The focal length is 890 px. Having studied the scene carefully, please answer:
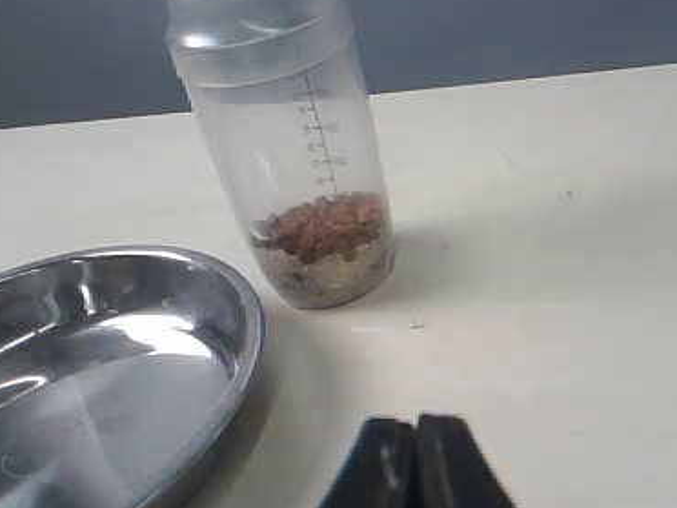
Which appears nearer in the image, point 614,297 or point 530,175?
point 614,297

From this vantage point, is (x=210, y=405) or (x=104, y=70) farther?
(x=104, y=70)

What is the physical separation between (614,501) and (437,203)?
0.234m

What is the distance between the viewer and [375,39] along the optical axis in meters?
0.982

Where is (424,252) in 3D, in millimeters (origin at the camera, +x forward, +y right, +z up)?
(468, 45, 1)

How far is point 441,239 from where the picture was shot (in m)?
0.474

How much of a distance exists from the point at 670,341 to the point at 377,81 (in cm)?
70.9

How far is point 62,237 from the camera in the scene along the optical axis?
1.891 ft

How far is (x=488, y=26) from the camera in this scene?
3.040 ft

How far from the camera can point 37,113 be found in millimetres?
1214

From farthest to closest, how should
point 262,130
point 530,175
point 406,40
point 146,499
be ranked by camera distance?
point 406,40 > point 530,175 > point 262,130 > point 146,499

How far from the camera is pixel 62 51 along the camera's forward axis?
1.131 metres

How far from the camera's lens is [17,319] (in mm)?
466

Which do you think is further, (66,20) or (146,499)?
(66,20)

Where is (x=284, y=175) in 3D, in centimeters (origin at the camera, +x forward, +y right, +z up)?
(40.3, -2.4, 3.5)

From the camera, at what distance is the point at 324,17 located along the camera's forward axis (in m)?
0.377

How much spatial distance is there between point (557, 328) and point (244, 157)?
0.158 meters

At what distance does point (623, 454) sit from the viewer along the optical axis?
323 millimetres

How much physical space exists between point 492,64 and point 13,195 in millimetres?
526

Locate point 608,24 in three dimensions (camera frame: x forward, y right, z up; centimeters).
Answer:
(88.9, 27.4, 23.3)

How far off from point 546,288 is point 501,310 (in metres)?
0.025

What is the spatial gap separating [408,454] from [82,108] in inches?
45.55

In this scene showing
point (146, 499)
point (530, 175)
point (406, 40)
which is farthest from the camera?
point (406, 40)
